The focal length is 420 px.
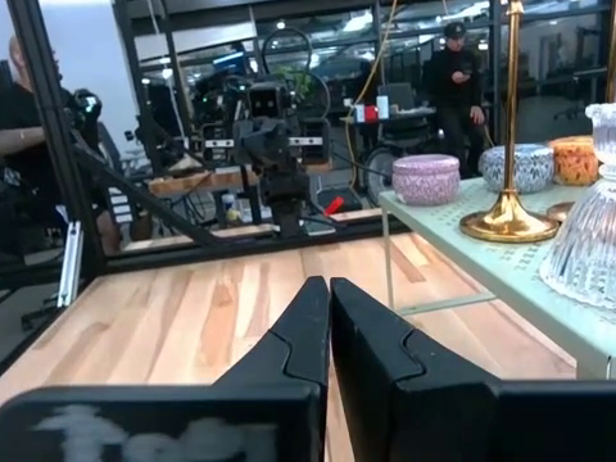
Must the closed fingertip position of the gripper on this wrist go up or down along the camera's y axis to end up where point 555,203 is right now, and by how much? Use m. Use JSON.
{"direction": "up", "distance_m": 0.041}

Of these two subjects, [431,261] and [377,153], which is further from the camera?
[377,153]

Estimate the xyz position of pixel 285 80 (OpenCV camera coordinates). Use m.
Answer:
(-0.033, -0.221, 0.608)

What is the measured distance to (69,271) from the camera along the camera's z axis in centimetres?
66.7

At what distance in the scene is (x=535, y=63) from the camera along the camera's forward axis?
3.931 meters

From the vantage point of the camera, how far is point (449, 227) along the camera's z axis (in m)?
0.331

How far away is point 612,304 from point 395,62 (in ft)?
13.134

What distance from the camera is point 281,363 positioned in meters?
0.063

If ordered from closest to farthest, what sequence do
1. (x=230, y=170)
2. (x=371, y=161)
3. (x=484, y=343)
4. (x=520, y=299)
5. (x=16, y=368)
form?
1. (x=520, y=299)
2. (x=484, y=343)
3. (x=16, y=368)
4. (x=230, y=170)
5. (x=371, y=161)

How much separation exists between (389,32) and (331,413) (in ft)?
13.004

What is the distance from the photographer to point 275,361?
6.4cm

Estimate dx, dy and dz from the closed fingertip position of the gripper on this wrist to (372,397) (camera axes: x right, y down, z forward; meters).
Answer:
(0.004, 0.011, -0.038)

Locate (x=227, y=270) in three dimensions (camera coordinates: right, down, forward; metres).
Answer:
(-0.134, 0.065, 0.694)

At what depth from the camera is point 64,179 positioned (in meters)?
0.679

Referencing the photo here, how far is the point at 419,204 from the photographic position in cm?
39.2

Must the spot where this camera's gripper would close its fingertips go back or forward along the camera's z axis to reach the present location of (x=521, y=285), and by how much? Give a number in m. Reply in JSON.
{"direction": "forward", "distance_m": 0.118}

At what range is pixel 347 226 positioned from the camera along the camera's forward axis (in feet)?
2.561

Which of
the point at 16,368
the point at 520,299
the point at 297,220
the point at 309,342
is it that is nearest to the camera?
the point at 309,342

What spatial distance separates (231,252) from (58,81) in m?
0.397

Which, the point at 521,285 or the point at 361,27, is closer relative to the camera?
the point at 521,285

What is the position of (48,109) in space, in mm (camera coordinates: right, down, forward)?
(-415, -194, 647)

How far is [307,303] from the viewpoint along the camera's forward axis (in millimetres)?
88

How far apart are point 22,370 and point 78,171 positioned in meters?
0.341

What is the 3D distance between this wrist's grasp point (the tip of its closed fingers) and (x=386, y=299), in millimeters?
443

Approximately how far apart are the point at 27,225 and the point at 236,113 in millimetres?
485

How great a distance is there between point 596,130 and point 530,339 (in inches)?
11.24

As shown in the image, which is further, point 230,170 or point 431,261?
point 230,170
